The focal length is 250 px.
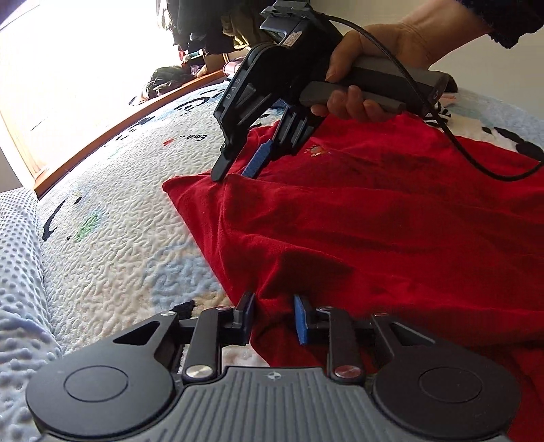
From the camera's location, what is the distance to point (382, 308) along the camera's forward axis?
0.129 m

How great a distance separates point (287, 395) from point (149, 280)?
234mm

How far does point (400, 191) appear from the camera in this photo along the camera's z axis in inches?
7.53

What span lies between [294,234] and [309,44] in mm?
171

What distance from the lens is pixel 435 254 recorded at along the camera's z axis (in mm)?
150

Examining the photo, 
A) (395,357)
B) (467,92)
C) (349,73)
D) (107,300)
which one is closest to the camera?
(395,357)

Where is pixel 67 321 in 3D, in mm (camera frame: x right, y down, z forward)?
(-261, 107, 222)

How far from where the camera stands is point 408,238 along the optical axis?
0.163 meters

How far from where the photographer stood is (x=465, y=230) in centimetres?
15.3

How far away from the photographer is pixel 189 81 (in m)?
1.560

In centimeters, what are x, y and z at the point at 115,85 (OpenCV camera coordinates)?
(-140.5, -132.4, 158.8)

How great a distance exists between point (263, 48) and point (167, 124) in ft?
1.973

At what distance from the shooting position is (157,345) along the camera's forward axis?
2.62 inches

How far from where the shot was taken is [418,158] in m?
0.237

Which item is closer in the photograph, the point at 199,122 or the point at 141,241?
the point at 141,241

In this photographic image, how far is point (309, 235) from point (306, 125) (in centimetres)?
12.3

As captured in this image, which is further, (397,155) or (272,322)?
(397,155)
